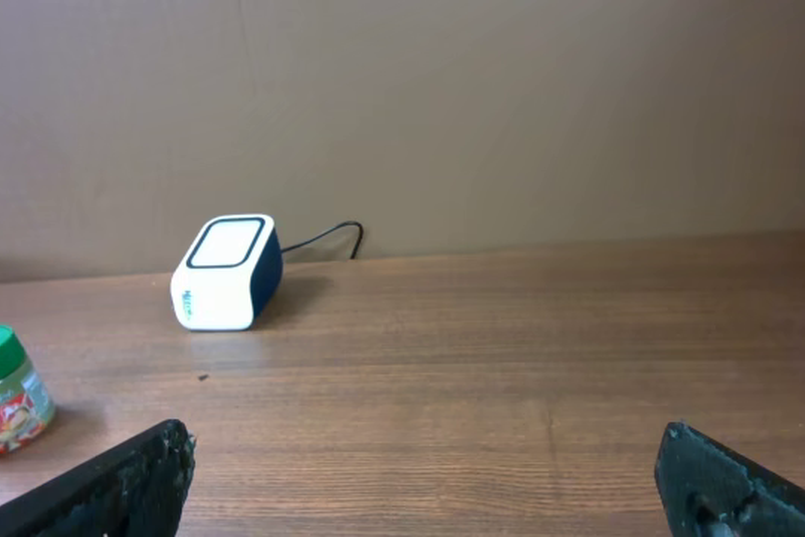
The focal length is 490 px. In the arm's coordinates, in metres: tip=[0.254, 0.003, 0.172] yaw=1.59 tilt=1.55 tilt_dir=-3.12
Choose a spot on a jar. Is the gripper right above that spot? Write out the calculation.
Jar: pixel (3, 407)
Where the gripper would land: below the image
Error right in the image ≈ -0.328 m
Error up in the image ≈ 0.204 m
Image right, in the arm's axes = (cos(yaw), sin(yaw)) = (cos(1.59), sin(1.59)) = (-0.019, 1.000)
Image up, in the arm's axes = (-sin(yaw), cos(yaw)) = (-1.000, -0.019)
Move = error right · image right + error up · image up = -0.328 · (-0.019, 1.000) + 0.204 · (-1.000, -0.019) = (-0.198, -0.332) m
Goal = tip + move = (0.254, 0.003) + (-0.198, -0.332) = (0.056, -0.329) m
Distance to move = √((-0.198)² + (-0.332)²) = 0.387 m
Lined up (within 0.02 m)? 0.387 ≥ 0.02, so no
